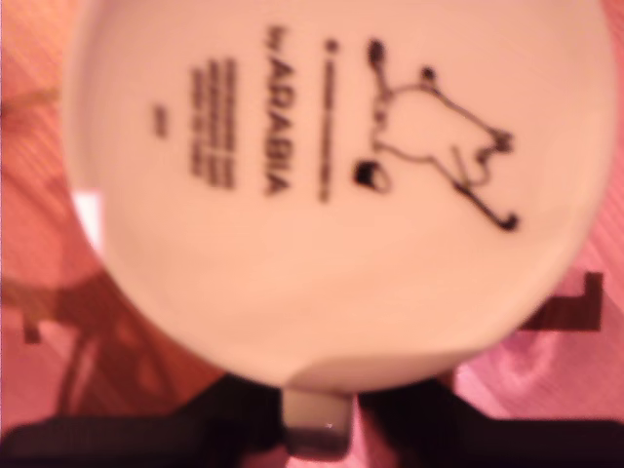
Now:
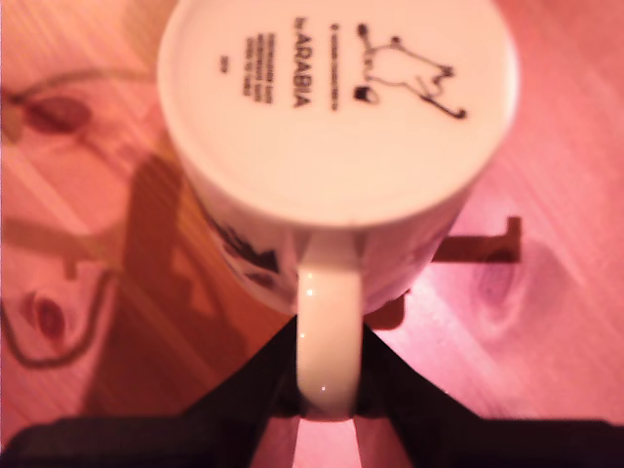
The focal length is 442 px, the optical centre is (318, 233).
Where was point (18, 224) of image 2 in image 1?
out of view
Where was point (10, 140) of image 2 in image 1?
out of view
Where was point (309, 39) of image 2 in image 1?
moved
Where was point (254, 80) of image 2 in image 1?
moved
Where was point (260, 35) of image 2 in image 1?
moved
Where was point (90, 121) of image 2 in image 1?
out of view
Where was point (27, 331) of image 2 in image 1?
out of view
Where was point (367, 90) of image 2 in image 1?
moved
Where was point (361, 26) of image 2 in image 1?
moved
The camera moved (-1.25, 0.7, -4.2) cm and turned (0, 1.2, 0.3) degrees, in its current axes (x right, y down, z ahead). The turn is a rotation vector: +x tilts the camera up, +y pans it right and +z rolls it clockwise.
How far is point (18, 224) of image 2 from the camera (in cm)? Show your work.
Same point in image 1: out of view, so can't triangulate
Depth by eye ≈ 18.4 cm
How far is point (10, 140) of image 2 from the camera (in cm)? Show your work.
Same point in image 1: out of view, so can't triangulate
Depth by eye ≈ 18.0 cm
